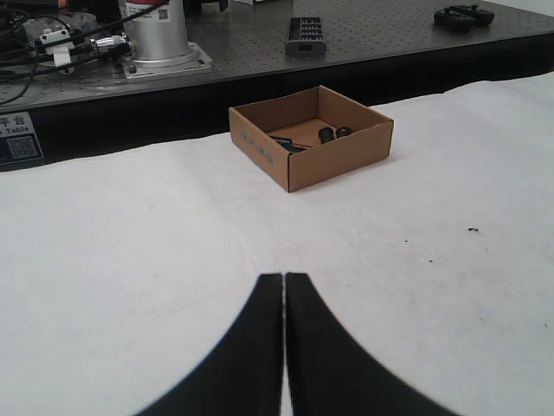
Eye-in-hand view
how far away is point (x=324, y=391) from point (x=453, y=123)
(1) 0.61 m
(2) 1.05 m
(1)
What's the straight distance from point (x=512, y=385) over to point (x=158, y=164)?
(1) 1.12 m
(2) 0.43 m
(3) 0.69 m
(2)
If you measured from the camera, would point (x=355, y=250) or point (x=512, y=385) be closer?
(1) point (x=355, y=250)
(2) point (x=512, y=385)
(2)
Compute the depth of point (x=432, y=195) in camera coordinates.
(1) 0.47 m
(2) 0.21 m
(1)
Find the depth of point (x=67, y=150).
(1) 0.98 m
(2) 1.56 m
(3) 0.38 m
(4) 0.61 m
(4)
